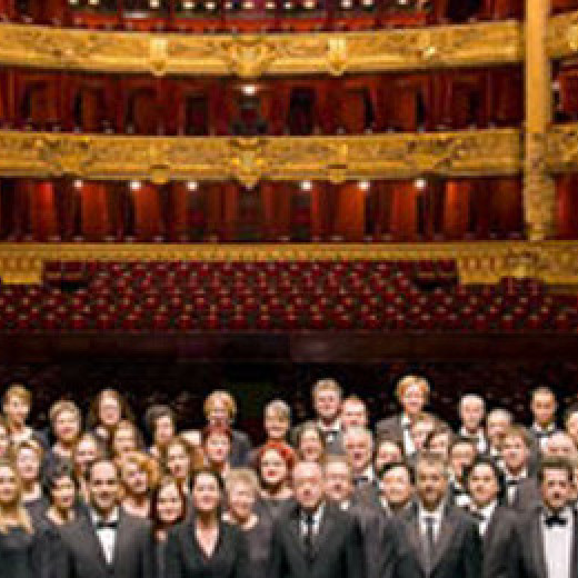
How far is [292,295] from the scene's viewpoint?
919 inches

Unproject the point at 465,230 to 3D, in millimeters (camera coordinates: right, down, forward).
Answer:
(4054, -1340, 27821)

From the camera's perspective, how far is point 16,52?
1042 inches

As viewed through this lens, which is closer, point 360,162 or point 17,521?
point 17,521

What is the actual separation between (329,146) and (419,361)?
11.0 meters

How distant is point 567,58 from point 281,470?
20762 millimetres

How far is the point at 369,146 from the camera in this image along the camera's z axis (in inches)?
1077

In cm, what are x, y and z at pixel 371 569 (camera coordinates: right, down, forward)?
(45, 153, 653)

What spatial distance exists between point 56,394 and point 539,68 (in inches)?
557

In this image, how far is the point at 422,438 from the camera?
8378 millimetres

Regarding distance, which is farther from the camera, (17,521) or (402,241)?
(402,241)

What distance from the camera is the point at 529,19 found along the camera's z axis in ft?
84.5

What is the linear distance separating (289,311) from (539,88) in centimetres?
821

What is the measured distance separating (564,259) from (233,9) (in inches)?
407

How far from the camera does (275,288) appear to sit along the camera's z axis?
79.7ft

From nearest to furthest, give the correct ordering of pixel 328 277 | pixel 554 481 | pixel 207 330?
pixel 554 481 < pixel 207 330 < pixel 328 277

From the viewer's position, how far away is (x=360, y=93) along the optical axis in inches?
1126

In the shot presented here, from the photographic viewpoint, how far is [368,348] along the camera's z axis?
1800 cm

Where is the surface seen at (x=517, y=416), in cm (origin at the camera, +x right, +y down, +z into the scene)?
(253, 141, 1334)

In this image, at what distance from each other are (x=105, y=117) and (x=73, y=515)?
2302 centimetres

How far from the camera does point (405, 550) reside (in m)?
6.22

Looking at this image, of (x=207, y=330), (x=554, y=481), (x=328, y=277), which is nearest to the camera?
(x=554, y=481)
